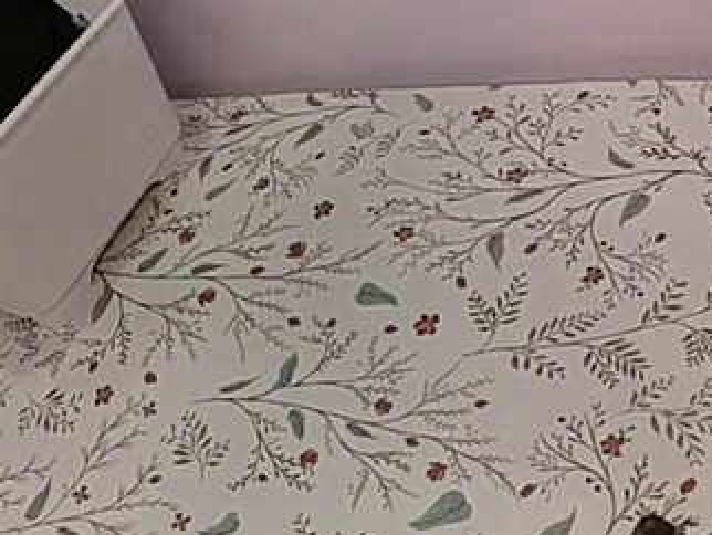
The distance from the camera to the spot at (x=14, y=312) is 56.2 centimetres.
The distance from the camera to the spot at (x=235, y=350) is 50.7 centimetres.
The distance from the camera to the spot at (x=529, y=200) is 50.7 centimetres.
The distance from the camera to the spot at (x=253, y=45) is 66.6 centimetres.
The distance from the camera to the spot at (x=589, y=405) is 40.0 centimetres.
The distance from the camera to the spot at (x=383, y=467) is 41.8 centimetres.
